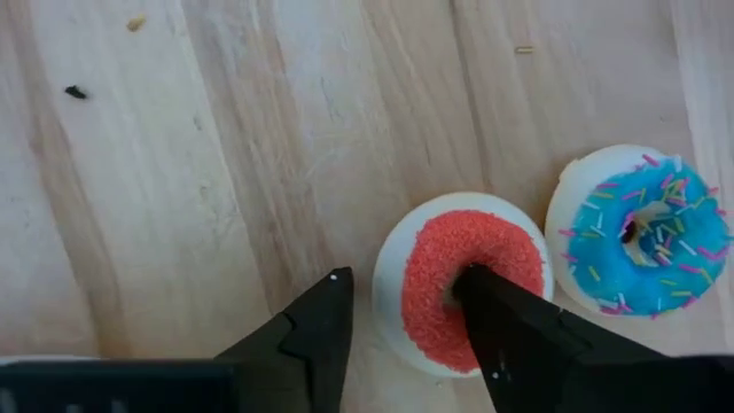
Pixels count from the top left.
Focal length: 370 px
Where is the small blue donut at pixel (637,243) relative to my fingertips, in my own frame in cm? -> right: 6.6 cm; up: 1.0 cm; back: 0.1 cm
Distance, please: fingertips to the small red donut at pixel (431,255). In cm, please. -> 2.2 cm
